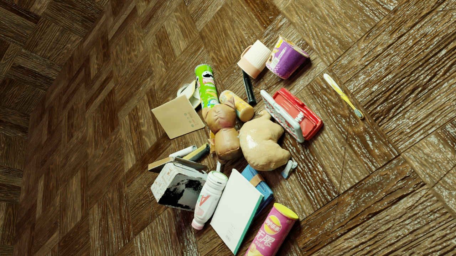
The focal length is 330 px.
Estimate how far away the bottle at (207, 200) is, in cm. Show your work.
Edges: (219, 172), (195, 229)
True size ~ 20.2 cm
Apparent size = sqrt((219 - 195)**2 + (229 - 172)**2) = 62 px
Depth = focal length * true size / apparent size = 330 * 20.2 / 62 = 107.5 cm
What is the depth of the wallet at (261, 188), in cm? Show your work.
Edges: (248, 164), (262, 210)
True size ~ 14.3 cm
Apparent size = sqrt((262 - 248)**2 + (210 - 164)**2) = 48 px
Depth = focal length * true size / apparent size = 330 * 14.3 / 48 = 98.3 cm
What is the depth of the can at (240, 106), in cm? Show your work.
Edges: (222, 91), (251, 118)
True size ~ 13.6 cm
Apparent size = sqrt((251 - 222)**2 + (118 - 91)**2) = 40 px
Depth = focal length * true size / apparent size = 330 * 13.6 / 40 = 112.2 cm
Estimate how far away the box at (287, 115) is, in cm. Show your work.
Edges: (262, 89), (312, 137)
True size ~ 19.9 cm
Apparent size = sqrt((312 - 262)**2 + (137 - 89)**2) = 69 px
Depth = focal length * true size / apparent size = 330 * 19.9 / 69 = 95.2 cm
